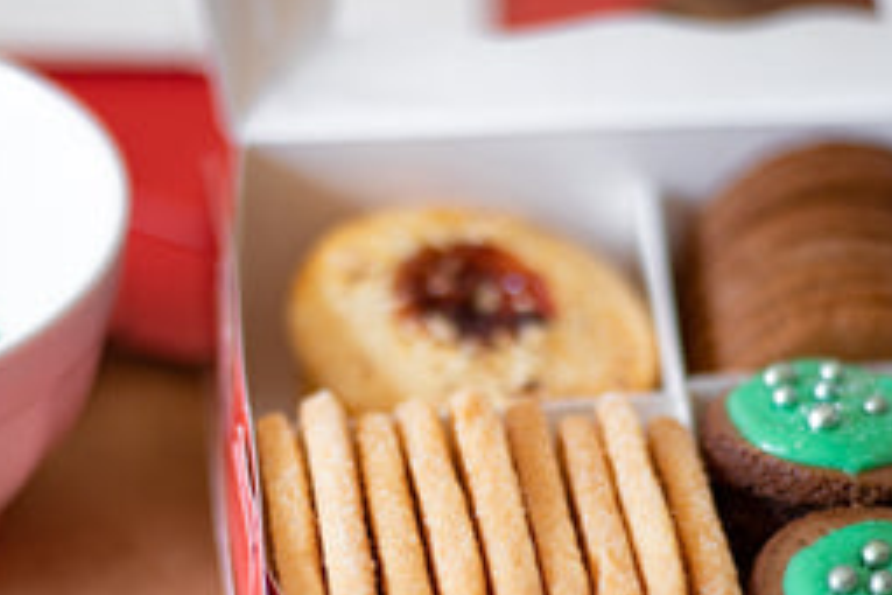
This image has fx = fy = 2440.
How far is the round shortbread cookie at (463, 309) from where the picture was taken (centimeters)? The camera sees the round shortbread cookie at (463, 309) at a depth of 42.3 cm.
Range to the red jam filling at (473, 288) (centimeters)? The red jam filling at (473, 288) has a depth from the camera of 42.7 cm.
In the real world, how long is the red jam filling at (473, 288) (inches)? The maximum extent of the red jam filling at (473, 288) is roughly 1.1 in.
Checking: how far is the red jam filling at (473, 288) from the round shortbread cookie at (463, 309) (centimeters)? The red jam filling at (473, 288) and the round shortbread cookie at (463, 309) are 0.6 cm apart.
